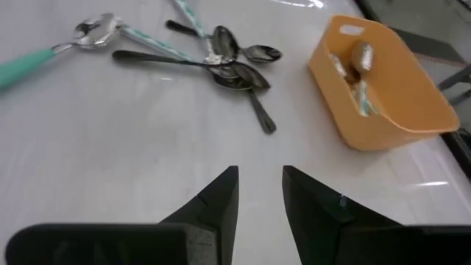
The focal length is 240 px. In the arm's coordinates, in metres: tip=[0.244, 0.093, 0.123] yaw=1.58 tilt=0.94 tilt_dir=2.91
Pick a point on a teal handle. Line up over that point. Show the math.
Teal handle: at (15, 68)
Going straight down, the gripper lands at: (204, 223)
Gap right in the picture ≈ -0.185 m
Gap up in the picture ≈ 0.118 m
Picture right, in the arm's axes = (cos(yaw), sin(yaw)) = (cos(1.58), sin(1.58)) = (-0.009, 1.000)
Picture up, in the arm's axes = (-sin(yaw), cos(yaw)) = (-1.000, -0.009)
Move = gap right * picture right + gap up * picture up = -0.185 * (-0.009, 1.000) + 0.118 * (-1.000, -0.009) = (-0.116, -0.186) m
Target = tip + move = (0.244, 0.093) + (-0.116, -0.186) = (0.128, -0.093) m
Distance to move = sqrt((-0.116)^2 + (-0.186)^2) = 0.219 m
Lined up before moving (within 0.02 m)? 0.219 >= 0.02, so no
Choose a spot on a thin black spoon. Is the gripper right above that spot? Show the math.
Thin black spoon: at (262, 54)
Going straight down, the gripper lands at: (204, 223)
Gap right in the picture ≈ 0.066 m
Gap up in the picture ≈ 0.236 m
Picture right, in the arm's axes = (cos(yaw), sin(yaw)) = (cos(1.58), sin(1.58)) = (-0.009, 1.000)
Picture up, in the arm's axes = (-sin(yaw), cos(yaw)) = (-1.000, -0.009)
Move = gap right * picture right + gap up * picture up = 0.066 * (-0.009, 1.000) + 0.236 * (-1.000, -0.009) = (-0.237, 0.064) m
Target = tip + move = (0.244, 0.093) + (-0.237, 0.064) = (0.007, 0.157) m
Distance to move = sqrt((-0.237)^2 + 0.064^2) = 0.245 m
Lined up (within 0.02 m)? 0.245 >= 0.02, so no
